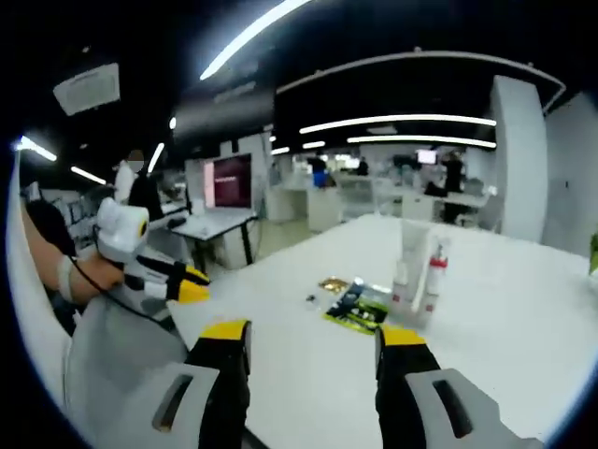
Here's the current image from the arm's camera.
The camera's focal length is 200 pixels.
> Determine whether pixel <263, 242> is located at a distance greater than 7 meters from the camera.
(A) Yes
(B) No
(B)
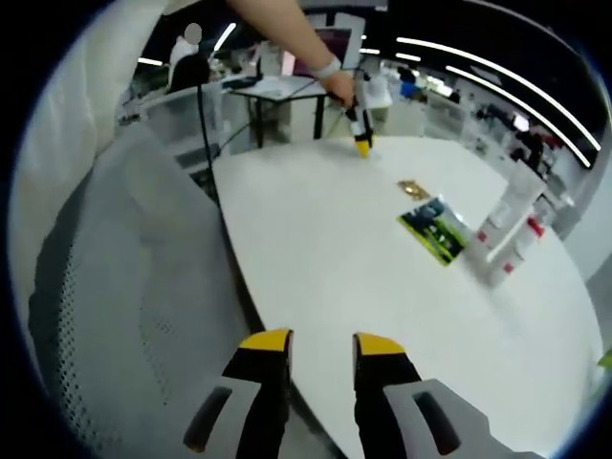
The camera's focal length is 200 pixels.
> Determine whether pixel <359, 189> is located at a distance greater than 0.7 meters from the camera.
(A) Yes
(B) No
(B)
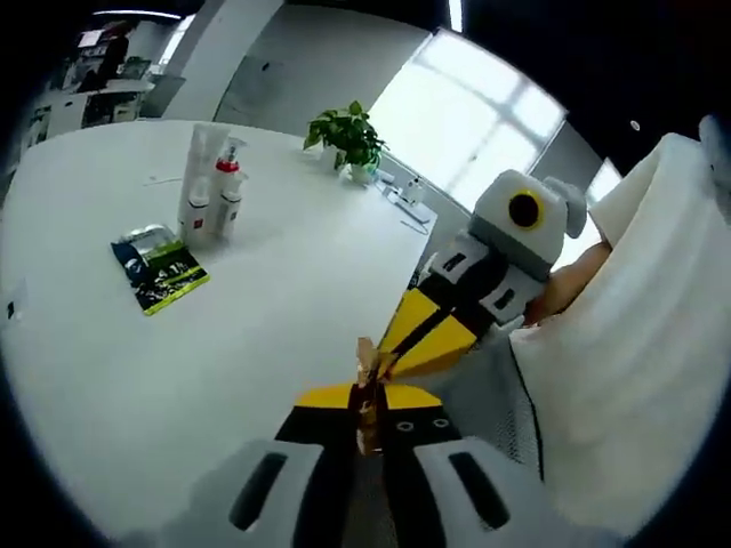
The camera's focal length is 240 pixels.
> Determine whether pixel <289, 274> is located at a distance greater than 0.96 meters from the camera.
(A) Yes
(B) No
(B)
